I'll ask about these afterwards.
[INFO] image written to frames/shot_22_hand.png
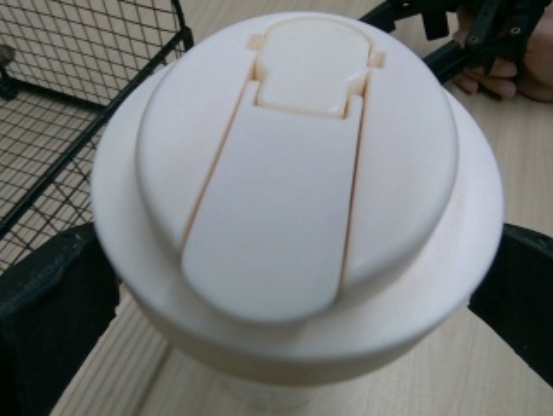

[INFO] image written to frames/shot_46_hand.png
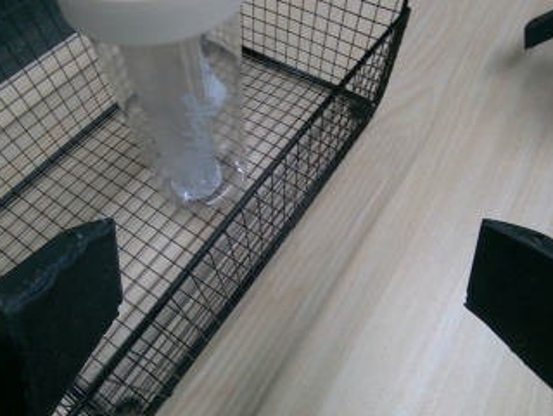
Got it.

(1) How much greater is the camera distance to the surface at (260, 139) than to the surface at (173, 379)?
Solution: ~9.8 centimeters
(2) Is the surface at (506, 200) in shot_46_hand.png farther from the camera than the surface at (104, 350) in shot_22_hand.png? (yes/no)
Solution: yes
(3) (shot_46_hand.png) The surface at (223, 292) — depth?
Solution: ~26.5 centimeters
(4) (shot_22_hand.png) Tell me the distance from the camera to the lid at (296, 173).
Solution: ~5.8 centimeters
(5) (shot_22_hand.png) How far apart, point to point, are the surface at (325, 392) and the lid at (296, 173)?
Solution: ~18.5 centimeters
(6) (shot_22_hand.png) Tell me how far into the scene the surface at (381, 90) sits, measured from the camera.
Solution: ~6.8 centimeters
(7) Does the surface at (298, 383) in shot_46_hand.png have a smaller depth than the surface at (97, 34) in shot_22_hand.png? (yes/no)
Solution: yes
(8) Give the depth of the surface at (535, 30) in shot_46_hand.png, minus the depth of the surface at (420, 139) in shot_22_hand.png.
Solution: 27.7 centimeters
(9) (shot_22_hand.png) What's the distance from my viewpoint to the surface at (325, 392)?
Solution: ~20.7 centimeters
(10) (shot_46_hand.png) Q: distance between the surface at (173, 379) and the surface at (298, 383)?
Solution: ~7.9 centimeters
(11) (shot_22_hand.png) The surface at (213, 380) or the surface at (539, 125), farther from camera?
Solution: the surface at (539, 125)
